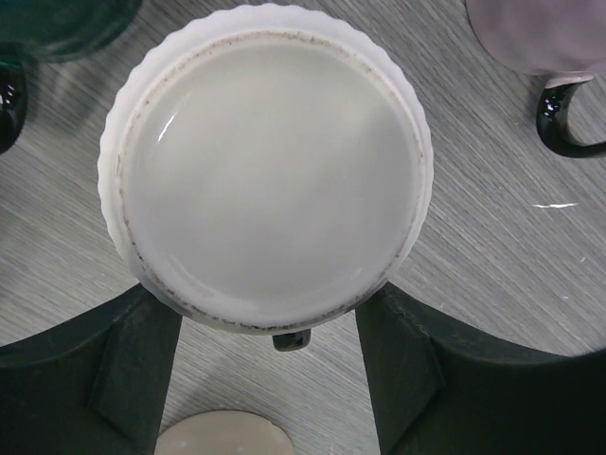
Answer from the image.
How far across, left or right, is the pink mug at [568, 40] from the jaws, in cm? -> right: 10.6 centimetres
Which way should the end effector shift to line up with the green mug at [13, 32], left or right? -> left
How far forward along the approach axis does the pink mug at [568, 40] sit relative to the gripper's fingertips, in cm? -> 6.0 centimetres
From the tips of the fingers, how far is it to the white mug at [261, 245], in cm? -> 5.1 centimetres
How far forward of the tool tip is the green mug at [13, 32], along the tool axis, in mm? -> 28 millimetres
